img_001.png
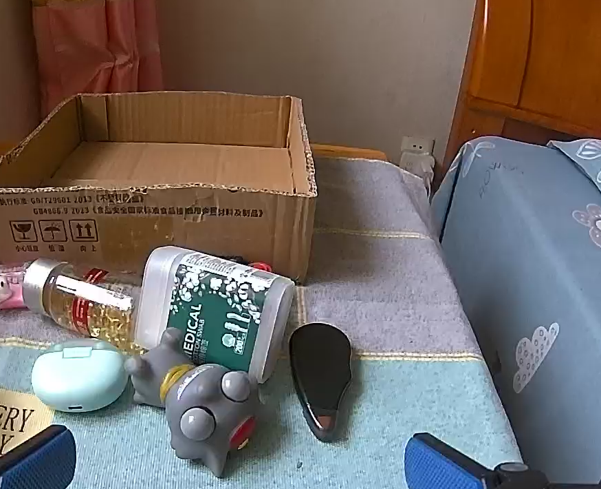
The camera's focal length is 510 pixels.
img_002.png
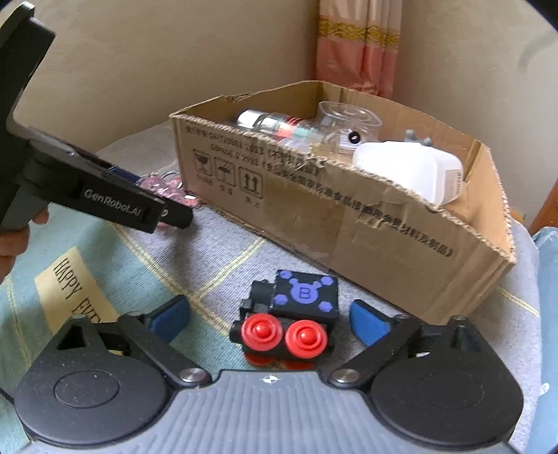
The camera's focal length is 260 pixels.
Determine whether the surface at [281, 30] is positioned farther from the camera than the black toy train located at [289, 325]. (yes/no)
Yes

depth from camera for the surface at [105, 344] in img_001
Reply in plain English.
It's 28.9cm away.

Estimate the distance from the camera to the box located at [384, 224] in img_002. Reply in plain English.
Depth: 12.3cm.

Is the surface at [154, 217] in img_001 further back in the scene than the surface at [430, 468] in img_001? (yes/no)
Yes

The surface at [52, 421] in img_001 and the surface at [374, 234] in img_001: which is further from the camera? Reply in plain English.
the surface at [374, 234] in img_001

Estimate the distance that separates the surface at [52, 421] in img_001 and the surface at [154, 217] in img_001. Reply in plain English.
Roughly 15.2cm.

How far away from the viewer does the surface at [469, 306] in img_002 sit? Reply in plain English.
Looks like 11.0cm.

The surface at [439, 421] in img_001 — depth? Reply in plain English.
I'd estimate 29.4cm.

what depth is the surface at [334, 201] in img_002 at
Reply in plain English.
That's 13.5cm.

